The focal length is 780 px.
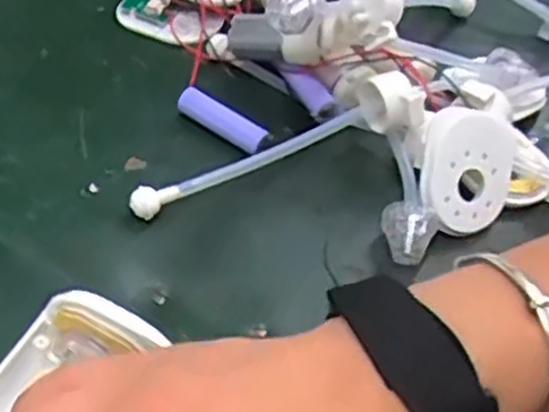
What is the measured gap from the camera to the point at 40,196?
13.75 inches

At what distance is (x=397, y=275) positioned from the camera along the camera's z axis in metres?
0.355

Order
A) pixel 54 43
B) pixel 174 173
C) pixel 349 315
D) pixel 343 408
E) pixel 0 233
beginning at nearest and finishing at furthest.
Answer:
1. pixel 343 408
2. pixel 349 315
3. pixel 0 233
4. pixel 174 173
5. pixel 54 43

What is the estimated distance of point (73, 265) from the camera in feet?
1.097

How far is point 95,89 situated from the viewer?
1.336 feet

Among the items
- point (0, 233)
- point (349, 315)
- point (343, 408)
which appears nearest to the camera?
point (343, 408)

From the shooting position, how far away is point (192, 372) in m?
0.233

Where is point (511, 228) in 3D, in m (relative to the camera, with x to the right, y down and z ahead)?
(0.115, 0.011, 0.382)

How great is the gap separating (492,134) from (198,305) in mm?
157

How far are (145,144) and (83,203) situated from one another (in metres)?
0.050

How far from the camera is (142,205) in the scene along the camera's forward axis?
1.155 ft

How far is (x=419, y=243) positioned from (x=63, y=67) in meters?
0.212

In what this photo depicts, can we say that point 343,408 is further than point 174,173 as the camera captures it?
No

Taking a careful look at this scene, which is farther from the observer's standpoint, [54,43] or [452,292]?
[54,43]

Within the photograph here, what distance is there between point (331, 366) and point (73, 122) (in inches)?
8.49

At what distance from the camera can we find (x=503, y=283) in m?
0.254

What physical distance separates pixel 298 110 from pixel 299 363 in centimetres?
19.6

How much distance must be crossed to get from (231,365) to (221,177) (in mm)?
138

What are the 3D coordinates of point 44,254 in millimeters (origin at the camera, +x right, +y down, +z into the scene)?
(-99, 21, 333)

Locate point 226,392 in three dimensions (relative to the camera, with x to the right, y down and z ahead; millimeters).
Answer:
(-14, 54, 224)

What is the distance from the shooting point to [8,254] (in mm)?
330

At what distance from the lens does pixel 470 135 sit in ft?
1.181

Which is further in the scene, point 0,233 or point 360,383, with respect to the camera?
point 0,233
